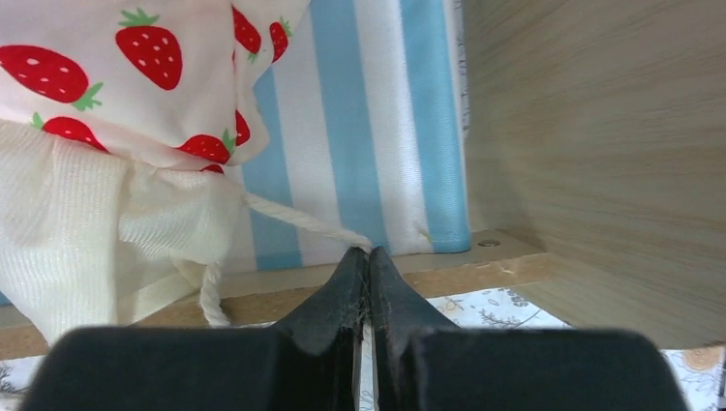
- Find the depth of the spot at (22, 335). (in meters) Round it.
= 0.15
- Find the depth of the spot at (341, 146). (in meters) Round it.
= 0.19
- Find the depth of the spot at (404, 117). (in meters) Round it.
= 0.19
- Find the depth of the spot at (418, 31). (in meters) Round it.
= 0.18
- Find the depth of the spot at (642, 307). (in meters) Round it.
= 0.13
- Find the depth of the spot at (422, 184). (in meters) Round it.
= 0.19
